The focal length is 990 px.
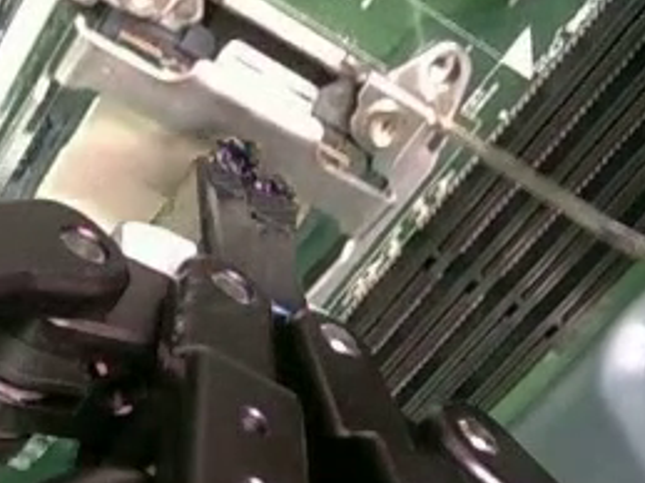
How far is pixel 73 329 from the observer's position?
106 mm

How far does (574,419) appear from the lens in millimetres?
204

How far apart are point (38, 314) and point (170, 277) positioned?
0.029 meters

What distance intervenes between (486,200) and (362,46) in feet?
0.121

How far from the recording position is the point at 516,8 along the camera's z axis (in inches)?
6.65

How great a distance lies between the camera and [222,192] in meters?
0.149

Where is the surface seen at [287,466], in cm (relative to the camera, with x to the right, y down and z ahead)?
(-0.3, 2.1, 9.0)

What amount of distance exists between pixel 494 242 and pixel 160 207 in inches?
2.42

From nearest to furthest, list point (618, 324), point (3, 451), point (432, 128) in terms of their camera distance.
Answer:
point (3, 451) < point (432, 128) < point (618, 324)

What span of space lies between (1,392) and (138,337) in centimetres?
1.7

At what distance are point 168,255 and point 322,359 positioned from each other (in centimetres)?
2.9

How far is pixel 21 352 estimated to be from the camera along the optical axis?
0.105 m

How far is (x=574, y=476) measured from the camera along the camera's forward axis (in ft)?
0.645

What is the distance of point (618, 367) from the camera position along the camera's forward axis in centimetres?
20.3

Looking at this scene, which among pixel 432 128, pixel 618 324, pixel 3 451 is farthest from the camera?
pixel 618 324

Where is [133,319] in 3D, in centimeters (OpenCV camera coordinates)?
(-2.3, 0.9, 11.6)

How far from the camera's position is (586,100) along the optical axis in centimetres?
17.8

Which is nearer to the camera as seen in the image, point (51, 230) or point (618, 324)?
point (51, 230)

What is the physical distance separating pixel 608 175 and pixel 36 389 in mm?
117

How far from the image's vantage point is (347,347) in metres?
0.128

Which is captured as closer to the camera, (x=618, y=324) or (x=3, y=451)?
(x=3, y=451)

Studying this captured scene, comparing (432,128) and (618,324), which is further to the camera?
(618,324)

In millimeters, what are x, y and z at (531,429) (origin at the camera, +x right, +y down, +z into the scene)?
(42, 39, 210)
